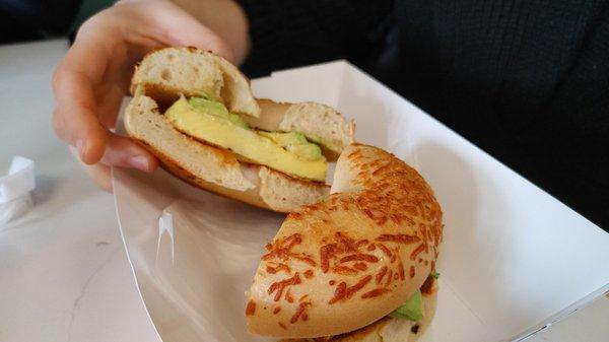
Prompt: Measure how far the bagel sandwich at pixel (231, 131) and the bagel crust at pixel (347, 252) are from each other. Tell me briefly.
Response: Estimated: 3.8 inches.

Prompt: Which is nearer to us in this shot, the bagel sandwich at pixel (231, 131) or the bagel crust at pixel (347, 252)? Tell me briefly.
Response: the bagel crust

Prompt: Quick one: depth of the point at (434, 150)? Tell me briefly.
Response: Around 12.9 inches.

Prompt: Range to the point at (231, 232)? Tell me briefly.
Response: Estimated at 12.1 inches.

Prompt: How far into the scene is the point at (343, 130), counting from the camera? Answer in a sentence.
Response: The depth is 12.4 inches.

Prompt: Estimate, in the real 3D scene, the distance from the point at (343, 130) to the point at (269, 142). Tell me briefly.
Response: About 1.5 inches apart.

